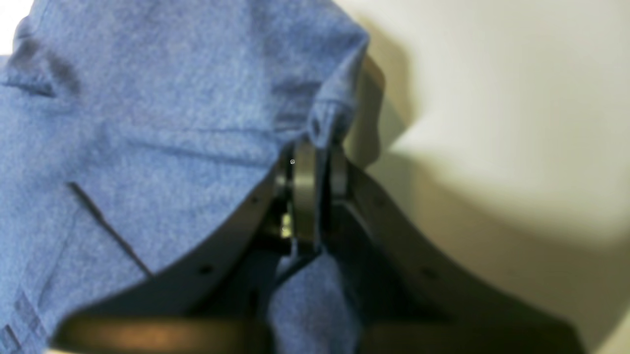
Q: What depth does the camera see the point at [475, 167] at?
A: 10.4 centimeters, roughly.
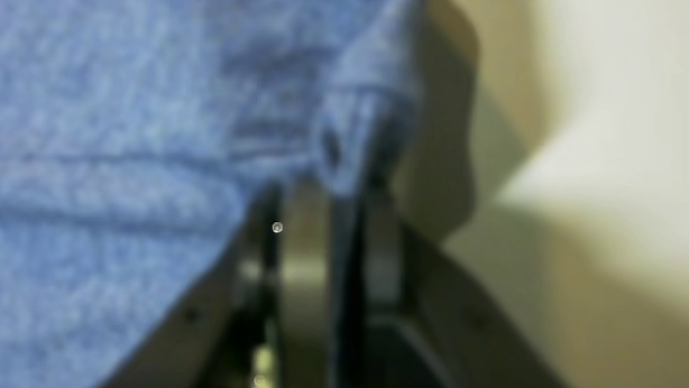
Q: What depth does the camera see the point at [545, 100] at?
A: 11.5 centimeters, roughly.
